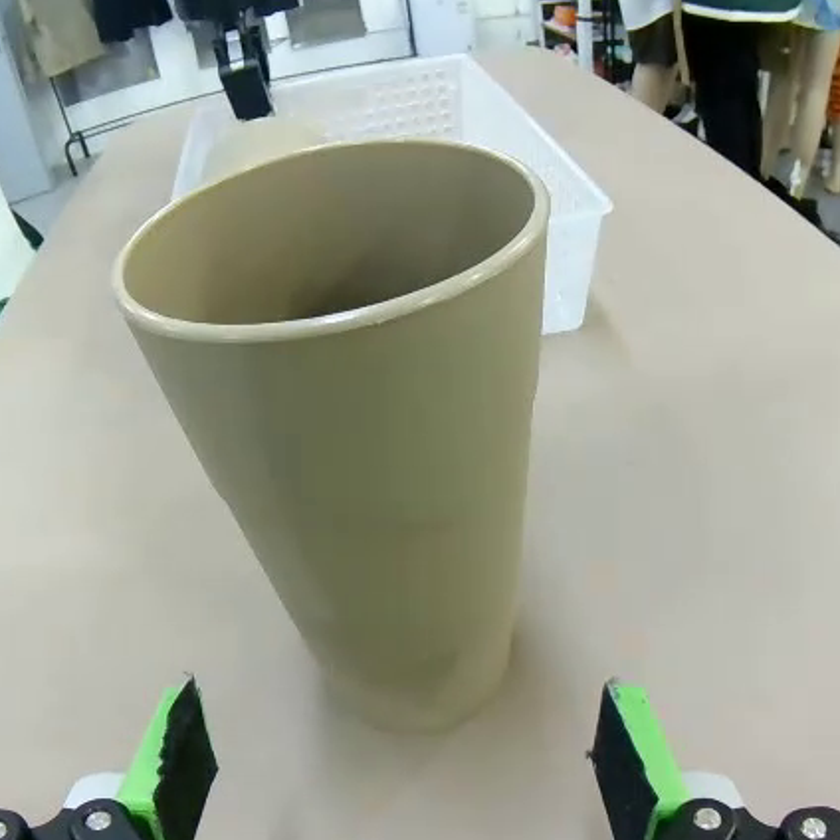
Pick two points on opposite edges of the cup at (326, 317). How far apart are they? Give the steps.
Real size ≈ 13.1 cm
Edge pixels: (305, 637), (338, 143)
Apparent size = √((338 − 305)² + (637 − 143)²) = 495 px
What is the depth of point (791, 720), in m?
0.204
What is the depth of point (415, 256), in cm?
17.7
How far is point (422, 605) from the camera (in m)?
0.166
